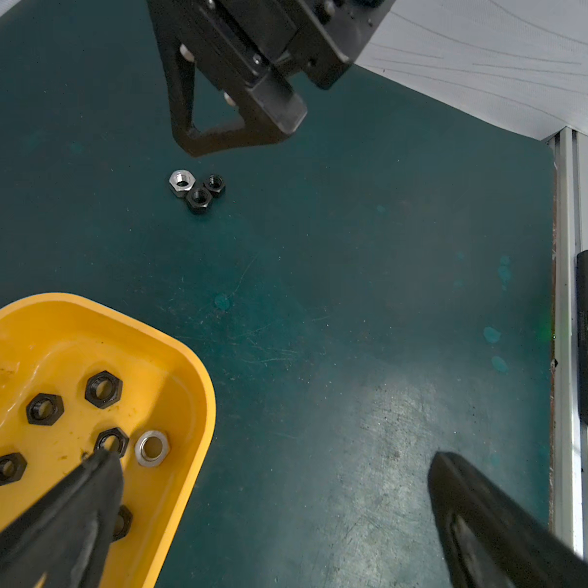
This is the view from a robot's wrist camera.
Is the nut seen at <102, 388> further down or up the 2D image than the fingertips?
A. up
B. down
A. up
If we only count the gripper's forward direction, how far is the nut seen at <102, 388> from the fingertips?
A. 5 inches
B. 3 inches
A. 5 inches
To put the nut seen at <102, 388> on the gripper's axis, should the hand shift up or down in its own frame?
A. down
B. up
A. down
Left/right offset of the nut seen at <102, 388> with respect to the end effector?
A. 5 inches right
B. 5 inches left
B. 5 inches left
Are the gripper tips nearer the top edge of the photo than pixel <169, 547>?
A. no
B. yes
B. yes
